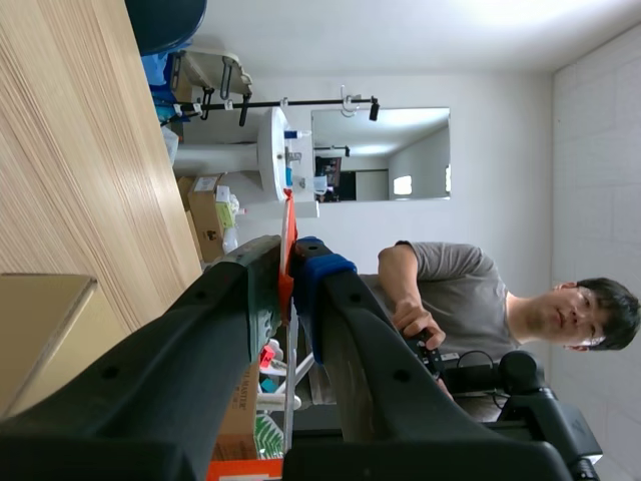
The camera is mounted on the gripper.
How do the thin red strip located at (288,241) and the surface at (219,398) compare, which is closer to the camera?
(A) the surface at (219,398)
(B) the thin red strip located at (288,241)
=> A
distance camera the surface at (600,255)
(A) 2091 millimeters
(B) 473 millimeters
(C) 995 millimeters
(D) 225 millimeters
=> A
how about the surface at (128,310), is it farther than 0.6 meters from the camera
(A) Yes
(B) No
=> B
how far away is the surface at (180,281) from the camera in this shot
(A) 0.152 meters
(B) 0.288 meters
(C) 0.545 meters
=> C
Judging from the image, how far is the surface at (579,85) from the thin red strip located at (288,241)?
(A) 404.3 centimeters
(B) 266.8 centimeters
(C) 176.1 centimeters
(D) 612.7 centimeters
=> B
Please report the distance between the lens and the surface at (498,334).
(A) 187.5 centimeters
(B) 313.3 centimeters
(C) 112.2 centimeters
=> C
